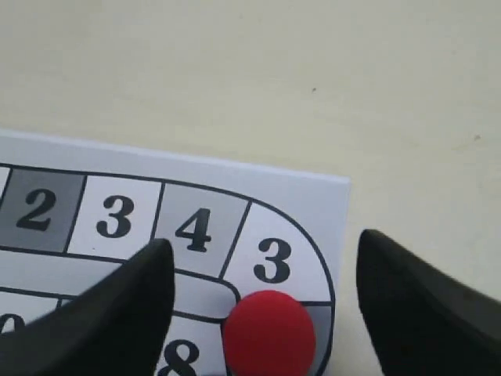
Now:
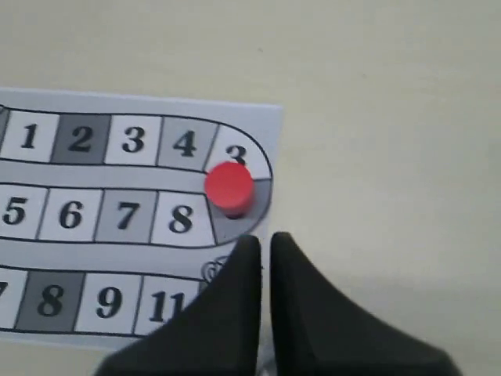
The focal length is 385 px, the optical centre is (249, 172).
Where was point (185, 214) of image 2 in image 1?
[187, 357]
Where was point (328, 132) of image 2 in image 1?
[429, 229]
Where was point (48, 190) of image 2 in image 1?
out of view
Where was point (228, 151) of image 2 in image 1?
[263, 248]
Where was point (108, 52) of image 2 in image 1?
[94, 80]
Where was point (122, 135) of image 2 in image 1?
[99, 207]
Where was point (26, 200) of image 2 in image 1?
out of view
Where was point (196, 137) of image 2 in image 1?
[213, 220]
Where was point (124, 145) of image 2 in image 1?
[101, 224]
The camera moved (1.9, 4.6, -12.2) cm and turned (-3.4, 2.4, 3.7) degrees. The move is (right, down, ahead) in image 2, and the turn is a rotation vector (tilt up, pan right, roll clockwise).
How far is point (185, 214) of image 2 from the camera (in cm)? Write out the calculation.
Match in image 1: (187, 357)
Lens distortion: small
Without the rotation = (187, 357) rotated by (3.4, -2.4, -3.7) degrees = (183, 335)
Disparity in y = 335 - 214 = 121 px
Pixels from centre = 335 - 172 = 163 px
Depth = (focal length * move down - pixels from centre * move ahead) / disparity = (385 * 4.6 - 163 * (-12.2)) / 121 = (1771 - (-1988.6)) / 121 = 3759.6 / 121 = 31.1 cm
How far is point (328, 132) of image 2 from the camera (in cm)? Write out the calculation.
Match in image 1: (429, 229)
Lens distortion: small
Without the rotation = (429, 229) rotated by (3.4, -2.4, -3.7) degrees = (411, 194)
Disparity in x = 411 - 328 = 83 px
Pixels from centre = 411 - 249 = 162 px
Depth = (focal length * move right - pixels from centre * move ahead) / disparity = (385 * 1.9 - 162 * (-12.2)) / 83 = (731.5 - (-1976.4)) / 83 = 2707.9 / 83 = 32.6 cm
